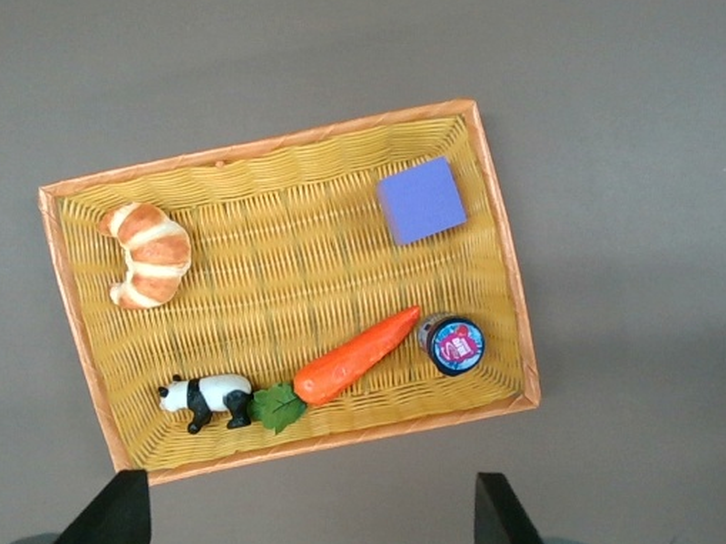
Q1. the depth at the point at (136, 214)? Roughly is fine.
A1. about 50 cm

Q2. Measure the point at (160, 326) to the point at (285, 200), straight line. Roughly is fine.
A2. about 18 cm

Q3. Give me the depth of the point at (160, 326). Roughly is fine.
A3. about 54 cm

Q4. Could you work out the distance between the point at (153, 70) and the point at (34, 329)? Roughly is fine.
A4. about 28 cm

